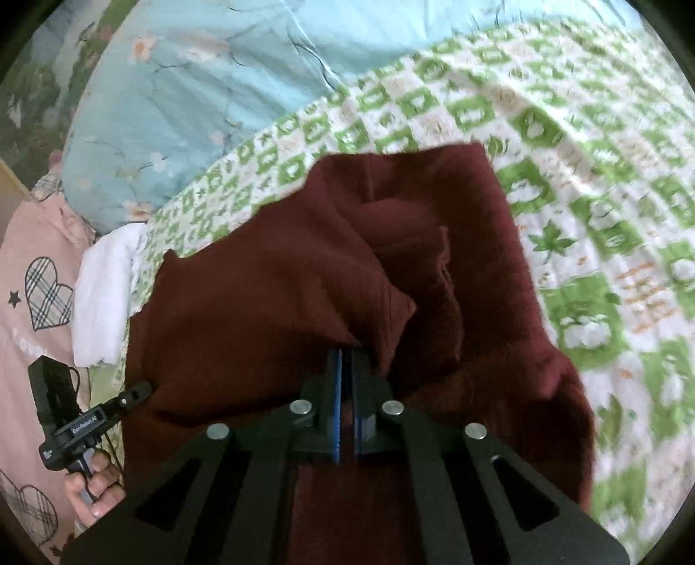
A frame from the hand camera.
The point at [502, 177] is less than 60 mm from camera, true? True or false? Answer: false
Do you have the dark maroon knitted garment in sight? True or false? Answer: true
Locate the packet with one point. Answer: I don't see the packet anywhere in the frame.
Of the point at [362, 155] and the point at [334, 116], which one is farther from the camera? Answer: It would be the point at [334, 116].
